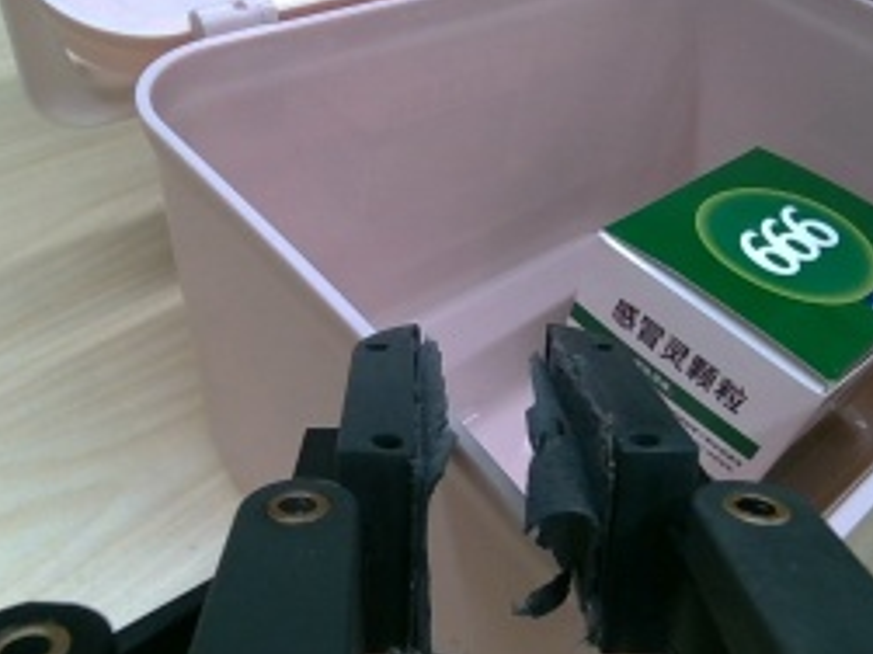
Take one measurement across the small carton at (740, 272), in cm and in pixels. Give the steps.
Real span ≈ 7.7 cm
Edge pixels: (666, 198), (848, 380)
Span in pixels = √((848 − 666)² + (380 − 198)²) = 257 px
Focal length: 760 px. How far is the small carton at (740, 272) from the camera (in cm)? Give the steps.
Distance from the camera = focal length × real span / span in pixels = 760 × 7.7 / 257 = 22.8 cm
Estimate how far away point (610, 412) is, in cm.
8.4
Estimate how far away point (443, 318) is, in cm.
29.2
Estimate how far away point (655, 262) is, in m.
0.216
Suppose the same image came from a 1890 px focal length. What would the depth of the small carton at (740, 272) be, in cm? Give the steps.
Distance from the camera = focal length × real span / span in pixels = 1890 × 7.7 / 257 = 56.6 cm
